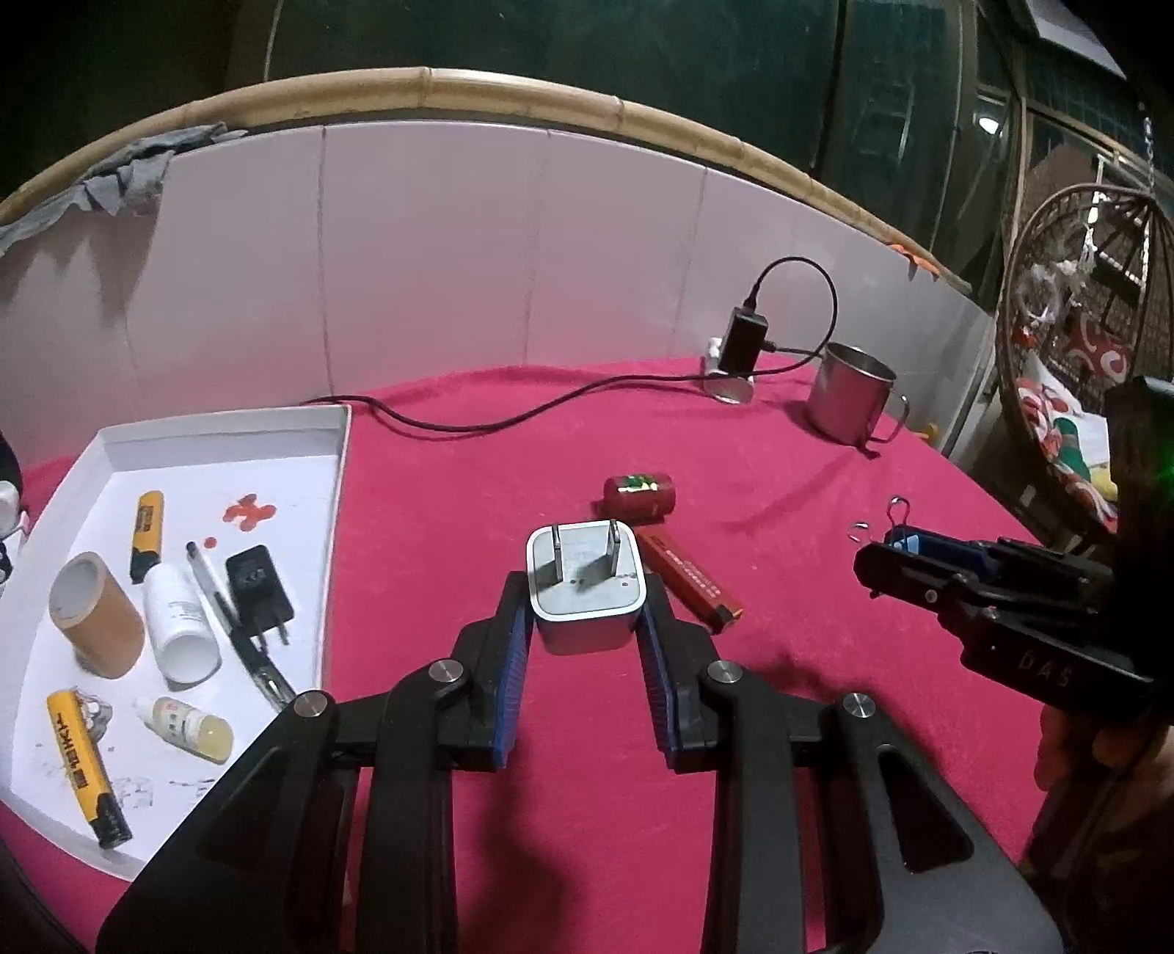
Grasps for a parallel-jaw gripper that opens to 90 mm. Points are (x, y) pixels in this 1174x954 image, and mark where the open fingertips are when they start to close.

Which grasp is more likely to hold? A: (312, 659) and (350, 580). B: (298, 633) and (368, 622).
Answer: B

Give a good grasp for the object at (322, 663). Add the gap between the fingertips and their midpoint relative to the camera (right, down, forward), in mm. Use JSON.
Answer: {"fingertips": [[311, 618], [357, 616]], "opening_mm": 25, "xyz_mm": [-123, 69, 195]}

